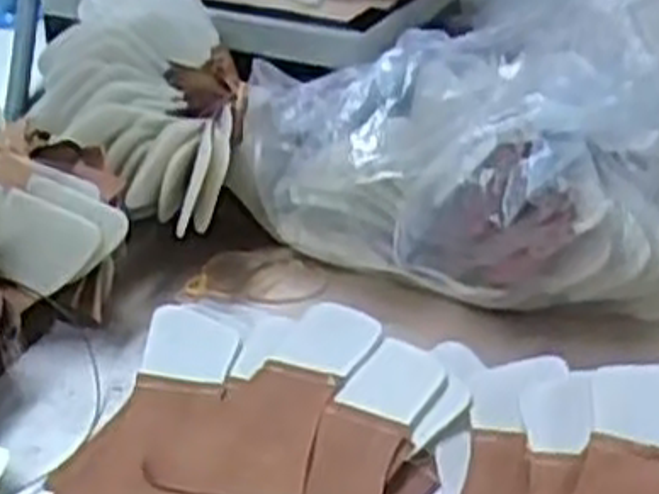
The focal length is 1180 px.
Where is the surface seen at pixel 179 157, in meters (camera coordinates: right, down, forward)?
(-0.083, -0.050, 0.654)

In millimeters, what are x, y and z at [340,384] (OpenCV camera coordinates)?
(5, 66, 572)

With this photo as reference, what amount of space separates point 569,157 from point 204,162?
0.19m

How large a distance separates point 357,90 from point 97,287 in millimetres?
182

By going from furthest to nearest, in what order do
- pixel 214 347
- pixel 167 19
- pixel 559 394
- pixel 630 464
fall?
pixel 167 19 > pixel 214 347 > pixel 559 394 > pixel 630 464

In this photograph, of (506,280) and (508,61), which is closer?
(506,280)

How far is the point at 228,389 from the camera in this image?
1.908ft

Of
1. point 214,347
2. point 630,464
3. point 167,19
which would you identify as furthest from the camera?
point 167,19

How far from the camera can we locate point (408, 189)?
642 mm

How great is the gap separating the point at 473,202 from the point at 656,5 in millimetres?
154

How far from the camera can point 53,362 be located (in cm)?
61.3

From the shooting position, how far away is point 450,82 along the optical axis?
26.35 inches

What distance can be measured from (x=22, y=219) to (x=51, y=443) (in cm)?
12.3

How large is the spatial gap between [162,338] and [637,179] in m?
0.26

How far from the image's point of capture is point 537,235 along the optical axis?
1.946ft

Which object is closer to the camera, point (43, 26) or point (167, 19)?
point (167, 19)

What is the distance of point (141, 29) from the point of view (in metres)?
0.70

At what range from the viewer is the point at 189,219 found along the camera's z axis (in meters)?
0.65

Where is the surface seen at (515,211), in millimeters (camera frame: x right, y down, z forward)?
(88, -17, 586)

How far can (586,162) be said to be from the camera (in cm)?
60.8

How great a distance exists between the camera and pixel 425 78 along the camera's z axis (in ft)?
2.17

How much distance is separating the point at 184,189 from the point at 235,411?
15.9 centimetres

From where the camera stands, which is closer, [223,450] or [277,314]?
[223,450]
